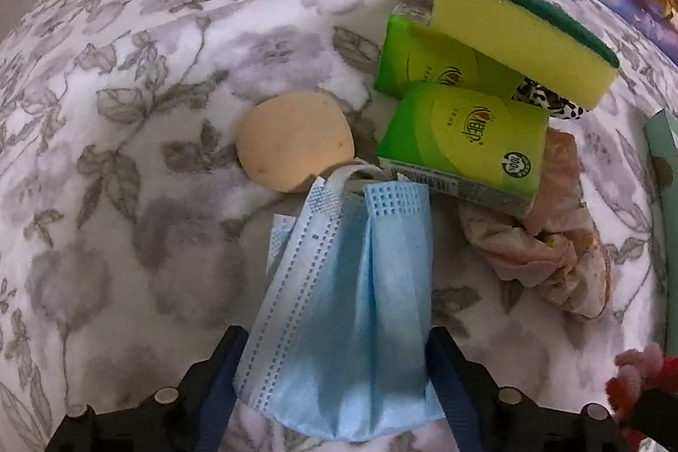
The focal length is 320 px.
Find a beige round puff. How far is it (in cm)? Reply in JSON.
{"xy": [294, 140], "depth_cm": 12.4}
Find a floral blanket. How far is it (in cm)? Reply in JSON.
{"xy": [125, 256], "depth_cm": 12.5}
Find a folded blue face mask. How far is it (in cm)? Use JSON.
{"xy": [352, 309], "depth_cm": 10.1}
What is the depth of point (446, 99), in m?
0.118
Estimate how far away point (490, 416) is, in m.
0.066
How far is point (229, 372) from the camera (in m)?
0.092
